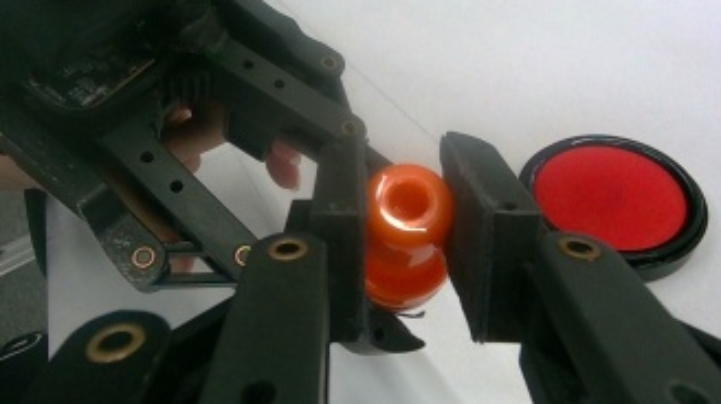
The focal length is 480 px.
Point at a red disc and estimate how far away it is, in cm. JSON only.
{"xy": [609, 196], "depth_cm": 19.0}
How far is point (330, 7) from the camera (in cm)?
37.7
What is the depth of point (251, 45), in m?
0.145
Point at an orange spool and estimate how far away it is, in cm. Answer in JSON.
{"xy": [409, 222], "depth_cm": 9.2}
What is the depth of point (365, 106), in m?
0.281
